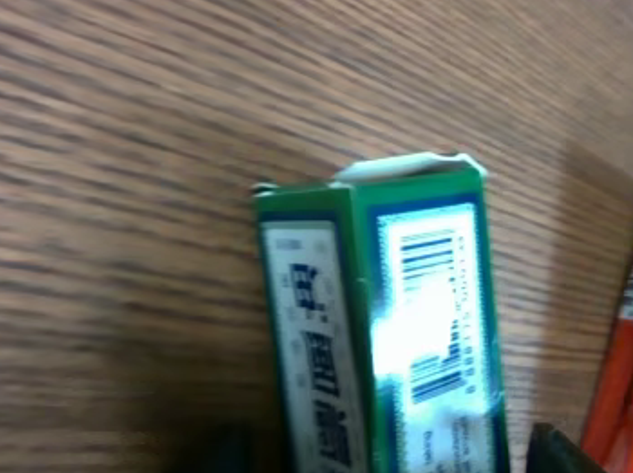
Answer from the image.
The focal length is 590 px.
> offset fingertips→the box near [375, 235], gripper frame, all three axes
a) 0 cm left, 4 cm down, 0 cm back
b) 0 cm left, 4 cm up, 0 cm back
b
